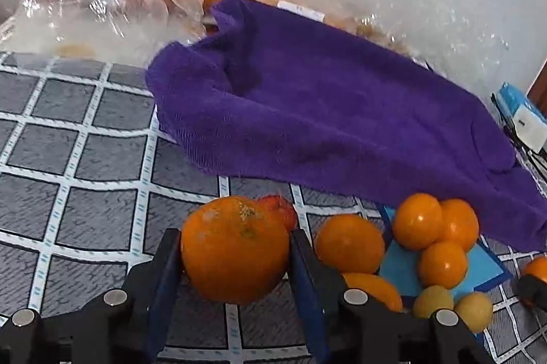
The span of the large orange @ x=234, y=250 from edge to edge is 3.6cm.
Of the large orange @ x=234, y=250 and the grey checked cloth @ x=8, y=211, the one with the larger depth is the grey checked cloth.
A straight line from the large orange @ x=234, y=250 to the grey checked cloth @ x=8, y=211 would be 11.2cm long.
